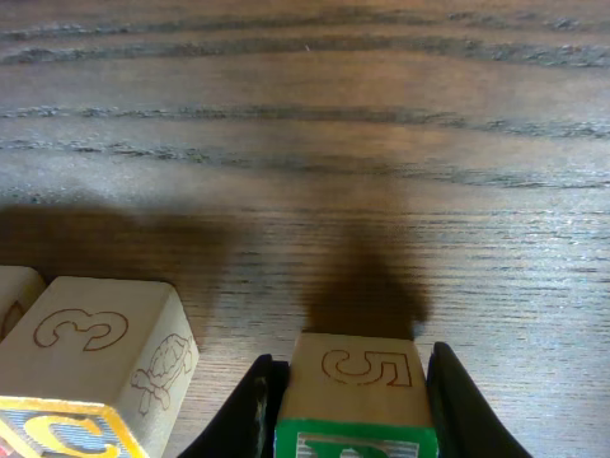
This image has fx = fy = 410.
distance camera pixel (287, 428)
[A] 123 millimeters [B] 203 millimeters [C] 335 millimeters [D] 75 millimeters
D
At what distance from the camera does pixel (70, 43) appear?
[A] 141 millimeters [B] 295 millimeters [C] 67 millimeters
C
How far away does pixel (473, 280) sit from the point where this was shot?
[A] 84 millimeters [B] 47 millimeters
A
